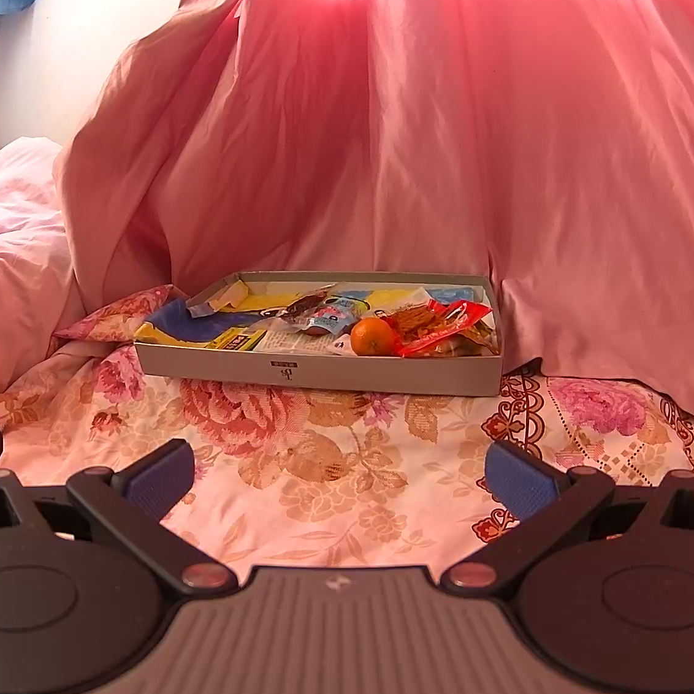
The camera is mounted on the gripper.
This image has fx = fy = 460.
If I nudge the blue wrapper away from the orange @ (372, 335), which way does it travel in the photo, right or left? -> Left.
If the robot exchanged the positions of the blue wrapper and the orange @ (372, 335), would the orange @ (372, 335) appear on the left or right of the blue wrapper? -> Left.
